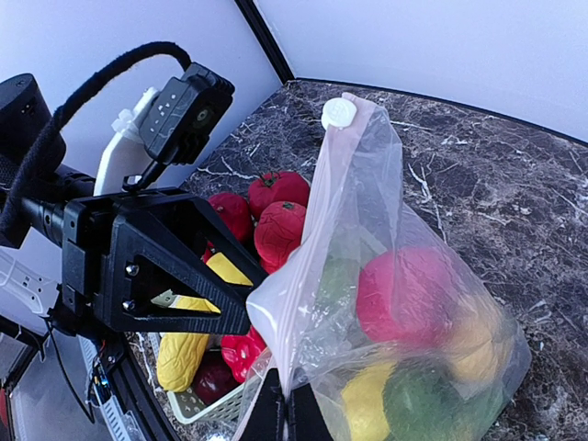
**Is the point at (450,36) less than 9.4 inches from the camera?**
nope

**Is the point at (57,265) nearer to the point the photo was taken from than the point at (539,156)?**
nope

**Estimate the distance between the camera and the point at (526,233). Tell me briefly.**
12.4 inches or so.

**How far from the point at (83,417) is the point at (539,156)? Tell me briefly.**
~35.6 inches

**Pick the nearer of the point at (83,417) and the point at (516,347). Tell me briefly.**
Going with the point at (516,347).

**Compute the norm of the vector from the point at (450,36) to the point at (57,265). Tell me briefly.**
Roughly 37.3 inches in a straight line.

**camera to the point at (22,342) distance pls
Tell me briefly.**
22.7 inches.

